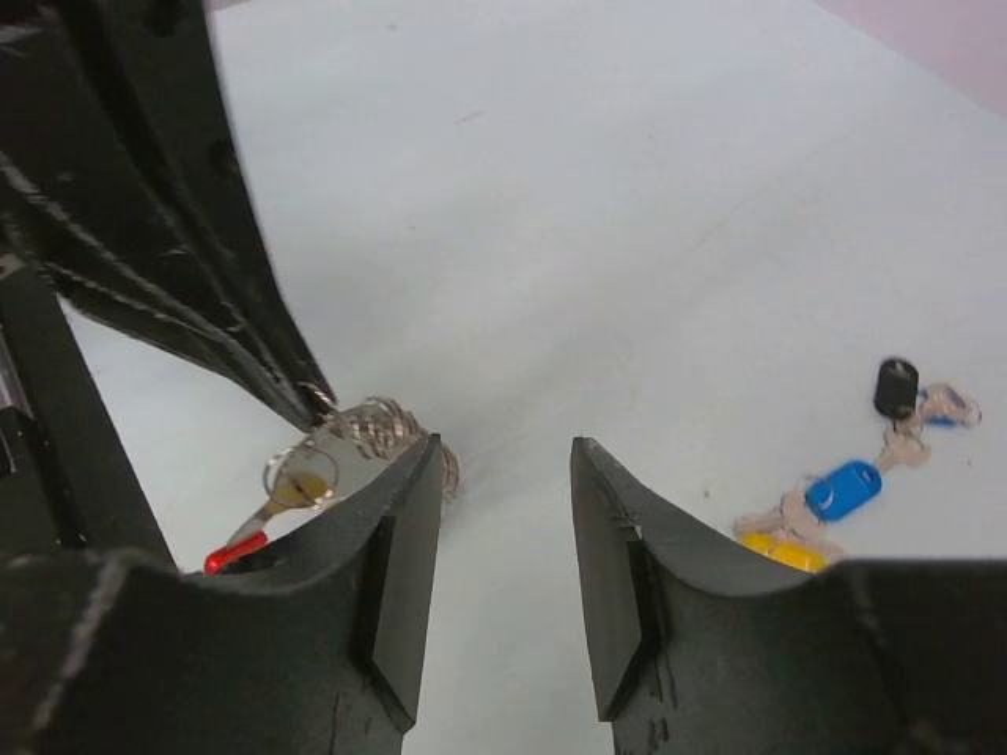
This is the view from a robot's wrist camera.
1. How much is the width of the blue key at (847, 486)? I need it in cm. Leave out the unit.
2.2
